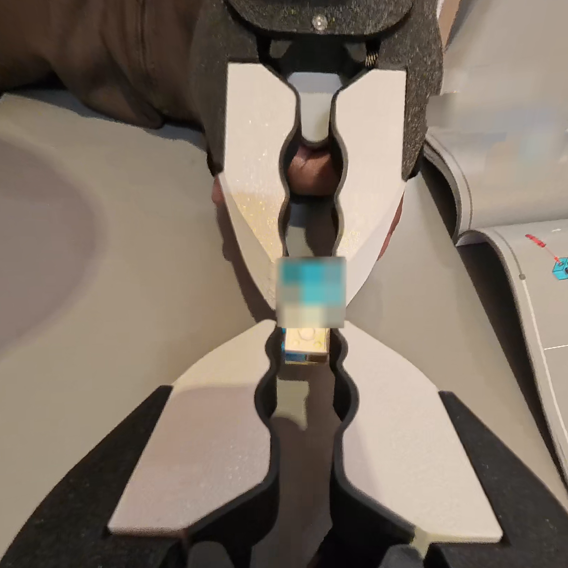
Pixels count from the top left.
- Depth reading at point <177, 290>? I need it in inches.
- I'd say 8.4 inches.
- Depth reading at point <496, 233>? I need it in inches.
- I'd say 8.0 inches.
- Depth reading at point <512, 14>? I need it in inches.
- I'd say 16.0 inches.
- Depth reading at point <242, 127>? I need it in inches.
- I'd say 6.1 inches.
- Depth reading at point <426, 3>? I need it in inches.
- I'd say 6.3 inches.
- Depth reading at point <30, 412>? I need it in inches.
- I'd say 6.8 inches.
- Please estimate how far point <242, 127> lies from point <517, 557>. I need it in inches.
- Looks like 6.0 inches.
